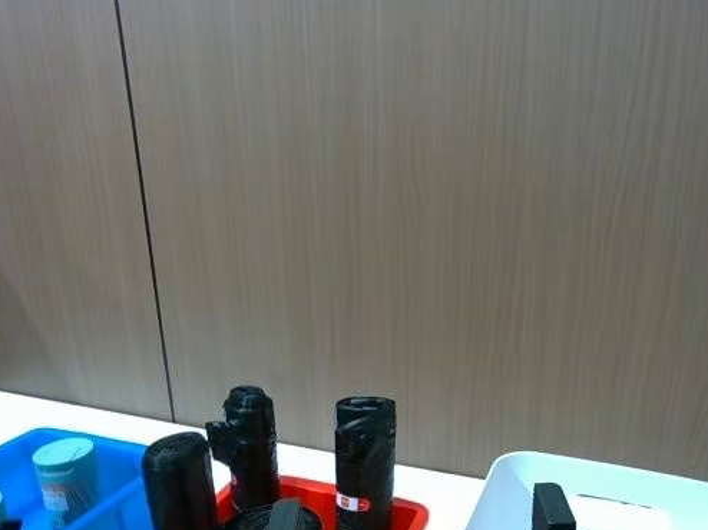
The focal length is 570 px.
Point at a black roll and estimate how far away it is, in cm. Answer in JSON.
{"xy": [366, 431], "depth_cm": 41.0}
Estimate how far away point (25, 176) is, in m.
0.698
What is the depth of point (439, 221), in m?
0.558
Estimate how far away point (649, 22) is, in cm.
45.4
